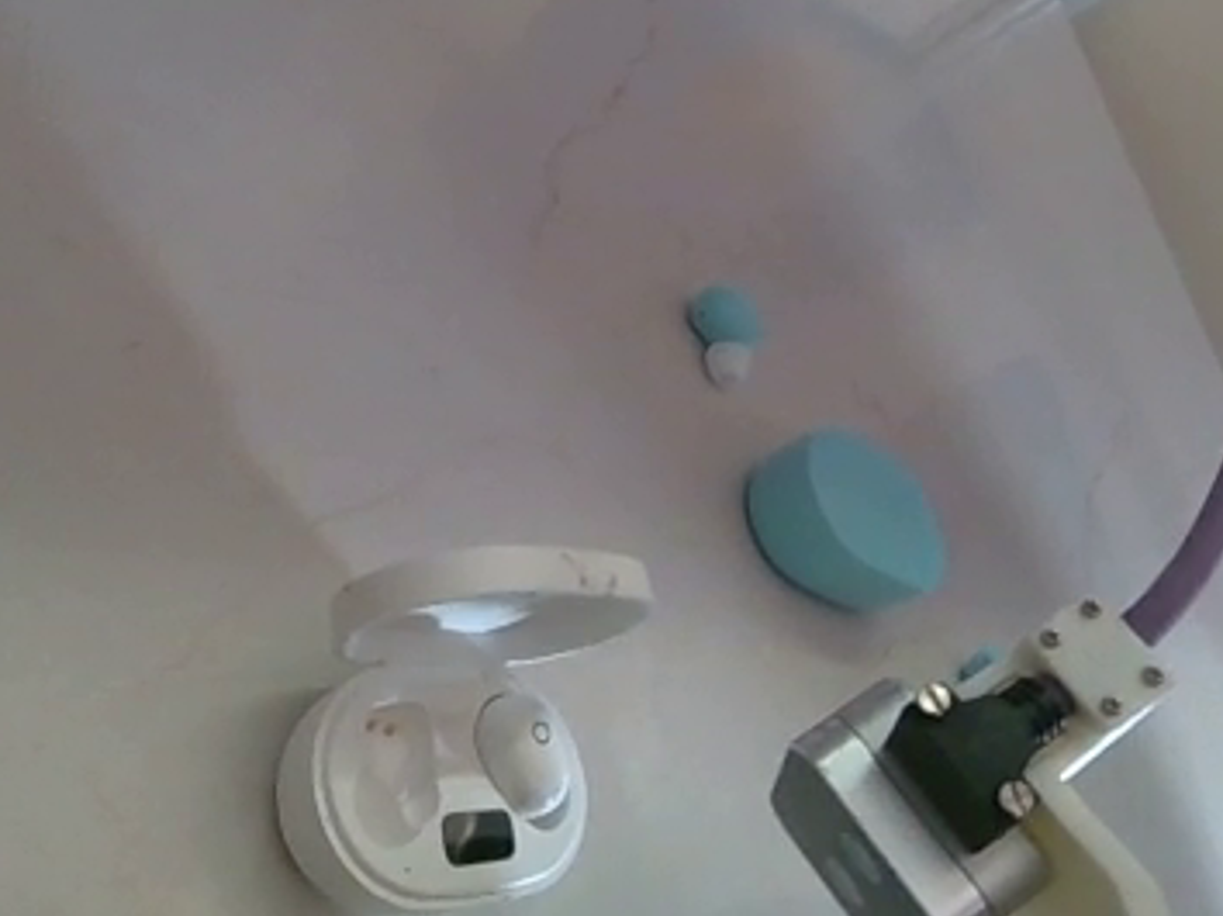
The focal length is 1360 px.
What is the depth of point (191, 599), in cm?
22.6
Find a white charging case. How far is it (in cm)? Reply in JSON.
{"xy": [395, 814], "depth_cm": 21.7}
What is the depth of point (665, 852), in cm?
28.2
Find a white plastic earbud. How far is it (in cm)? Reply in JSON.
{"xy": [516, 727], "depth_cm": 23.5}
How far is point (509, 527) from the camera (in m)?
0.290
